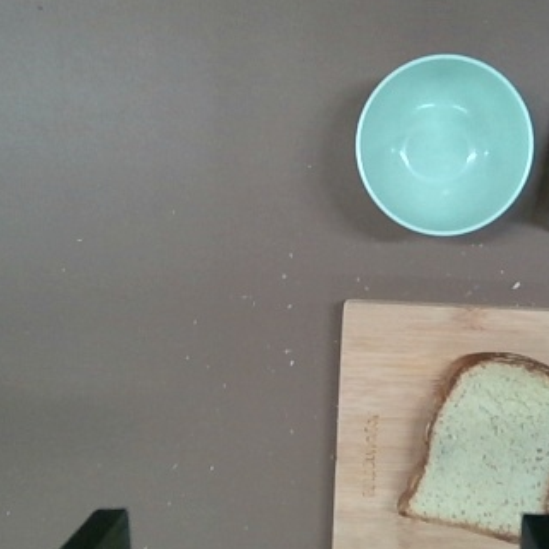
**For someone facing the lens head-on, which arm, left or right, would have to reach across their body to touch the cutting board at (399, 346)?
[A] left
[B] right**
B

**Suppose a toy car drives from the cutting board at (399, 346) straight to the photo's left side. Does it have to cross the middle of the photo?
[A] yes
[B] no**
A

